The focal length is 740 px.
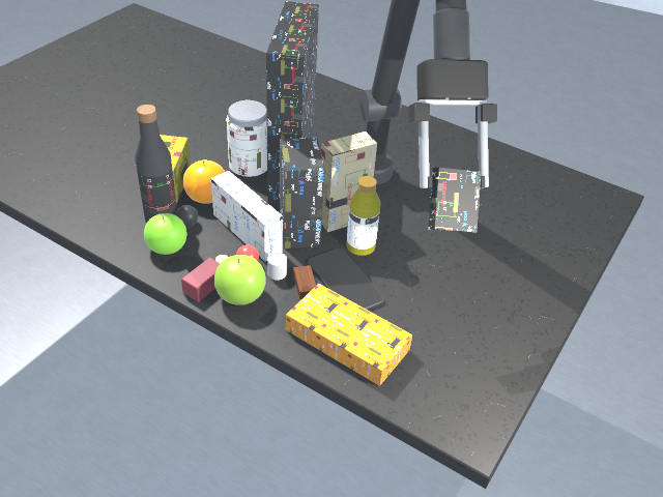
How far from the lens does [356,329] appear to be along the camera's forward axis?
3.707 ft

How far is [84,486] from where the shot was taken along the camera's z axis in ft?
5.904

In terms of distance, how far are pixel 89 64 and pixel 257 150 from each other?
595mm

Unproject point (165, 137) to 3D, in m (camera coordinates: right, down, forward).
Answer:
(-0.318, -0.213, 1.410)

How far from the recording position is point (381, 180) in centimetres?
145.0

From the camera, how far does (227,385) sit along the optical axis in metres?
2.038

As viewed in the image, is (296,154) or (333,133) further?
(333,133)

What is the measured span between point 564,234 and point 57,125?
1052 mm

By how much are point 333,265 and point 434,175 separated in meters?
0.282

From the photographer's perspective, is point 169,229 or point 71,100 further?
point 71,100

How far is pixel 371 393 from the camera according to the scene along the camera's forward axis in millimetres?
1090

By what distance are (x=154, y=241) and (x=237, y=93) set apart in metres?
0.562

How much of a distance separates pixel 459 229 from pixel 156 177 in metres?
0.527

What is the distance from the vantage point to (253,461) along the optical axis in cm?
187.2

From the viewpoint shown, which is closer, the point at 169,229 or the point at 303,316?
the point at 303,316

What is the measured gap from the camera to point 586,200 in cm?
145.6

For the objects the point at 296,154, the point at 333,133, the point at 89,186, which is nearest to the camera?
the point at 296,154

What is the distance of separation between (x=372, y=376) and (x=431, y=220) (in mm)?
248

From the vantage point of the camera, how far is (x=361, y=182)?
122.4cm

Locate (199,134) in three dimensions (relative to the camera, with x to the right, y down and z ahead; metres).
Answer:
(-0.279, -0.242, 1.556)

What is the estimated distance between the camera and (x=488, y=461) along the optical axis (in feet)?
3.338

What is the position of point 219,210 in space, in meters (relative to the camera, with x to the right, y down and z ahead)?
(-0.204, -0.069, 1.341)

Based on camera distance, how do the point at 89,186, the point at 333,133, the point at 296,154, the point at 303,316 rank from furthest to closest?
the point at 333,133 → the point at 89,186 → the point at 296,154 → the point at 303,316
